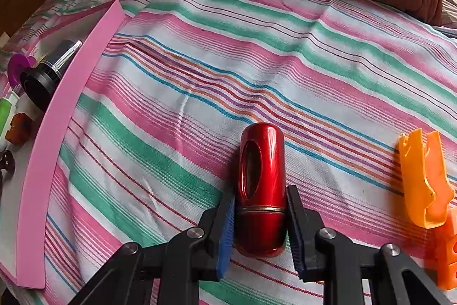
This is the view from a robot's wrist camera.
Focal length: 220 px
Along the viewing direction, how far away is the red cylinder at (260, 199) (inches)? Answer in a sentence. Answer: It's 4.1 in away.
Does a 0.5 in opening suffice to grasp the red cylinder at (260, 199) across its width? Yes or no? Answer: No
